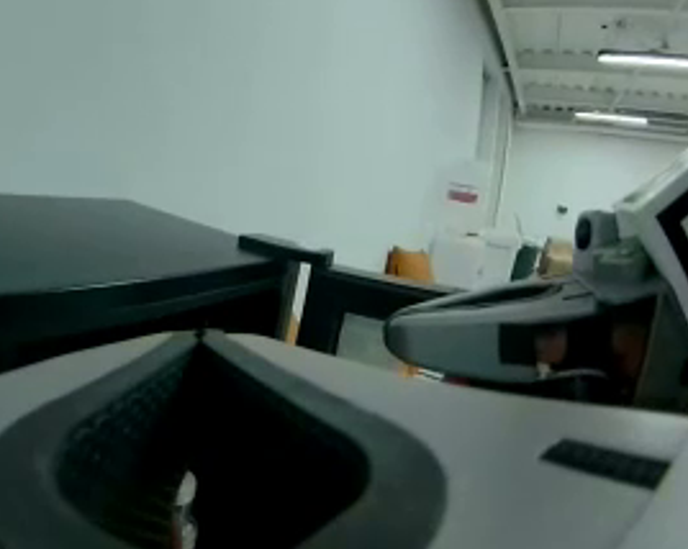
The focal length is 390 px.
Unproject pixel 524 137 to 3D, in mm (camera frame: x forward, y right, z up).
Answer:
(5663, 2744, 1816)

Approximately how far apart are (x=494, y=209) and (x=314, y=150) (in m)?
5.36

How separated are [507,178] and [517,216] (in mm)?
564

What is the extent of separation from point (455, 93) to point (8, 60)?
263.1cm

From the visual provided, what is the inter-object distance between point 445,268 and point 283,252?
229.3 cm

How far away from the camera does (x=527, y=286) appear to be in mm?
241

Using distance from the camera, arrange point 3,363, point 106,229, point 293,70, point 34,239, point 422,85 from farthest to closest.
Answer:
point 422,85
point 293,70
point 106,229
point 34,239
point 3,363

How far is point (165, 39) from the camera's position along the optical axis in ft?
1.74

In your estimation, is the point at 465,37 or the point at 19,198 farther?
the point at 465,37

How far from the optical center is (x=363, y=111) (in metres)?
1.30

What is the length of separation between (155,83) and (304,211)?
0.62 m

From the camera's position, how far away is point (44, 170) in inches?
16.76

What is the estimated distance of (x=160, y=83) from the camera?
1.815 feet

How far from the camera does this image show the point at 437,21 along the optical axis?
75.93 inches

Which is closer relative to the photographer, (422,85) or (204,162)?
(204,162)

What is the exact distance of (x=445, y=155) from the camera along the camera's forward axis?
8.162 feet

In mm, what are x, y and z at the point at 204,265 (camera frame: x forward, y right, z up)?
(324, -117, 4)

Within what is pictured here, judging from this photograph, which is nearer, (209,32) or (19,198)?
(19,198)

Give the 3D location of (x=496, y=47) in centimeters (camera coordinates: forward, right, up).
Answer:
(402.0, 187.8, 235.1)

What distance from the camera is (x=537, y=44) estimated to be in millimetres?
4187

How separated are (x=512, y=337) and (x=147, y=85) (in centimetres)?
62.2

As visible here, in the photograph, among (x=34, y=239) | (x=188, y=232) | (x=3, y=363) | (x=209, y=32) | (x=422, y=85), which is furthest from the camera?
(x=422, y=85)

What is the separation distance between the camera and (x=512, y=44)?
13.003 feet
